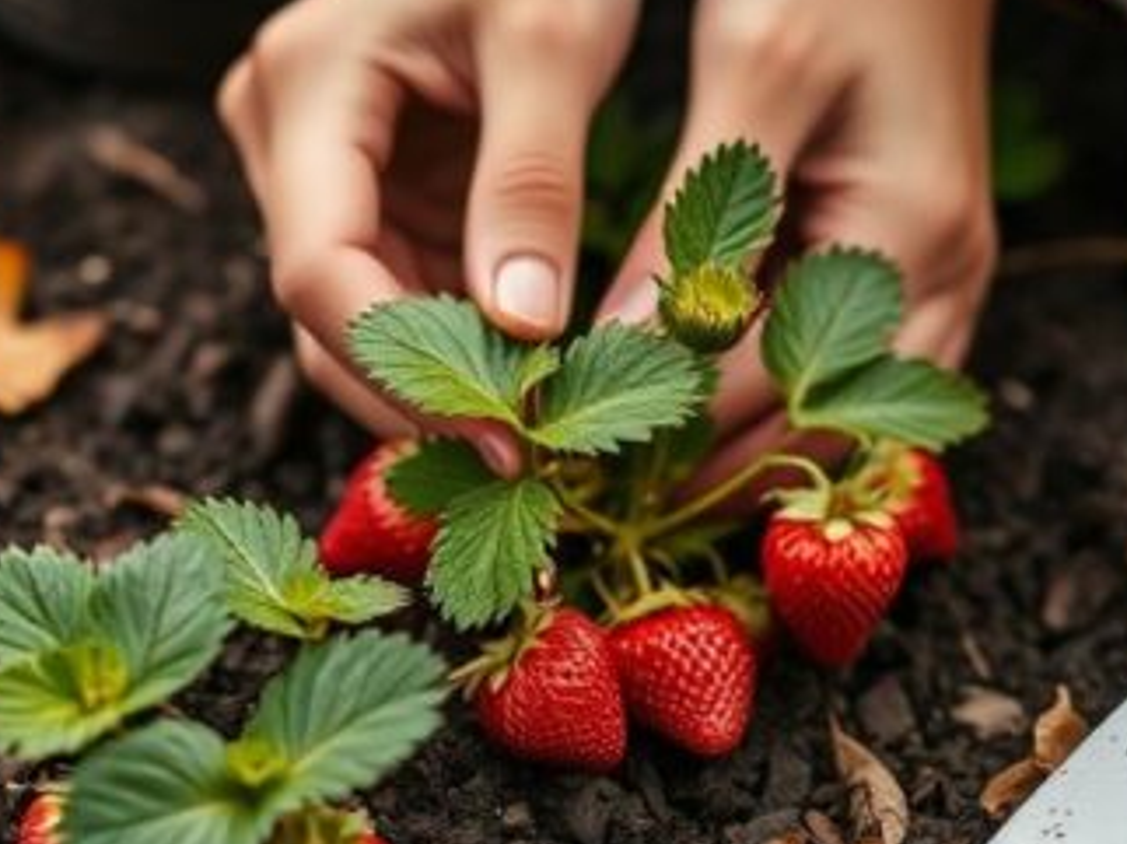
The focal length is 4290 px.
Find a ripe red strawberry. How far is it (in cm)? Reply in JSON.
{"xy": [558, 698], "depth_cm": 97.4}
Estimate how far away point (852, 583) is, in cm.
99.2
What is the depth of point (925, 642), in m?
1.053
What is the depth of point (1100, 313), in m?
1.159
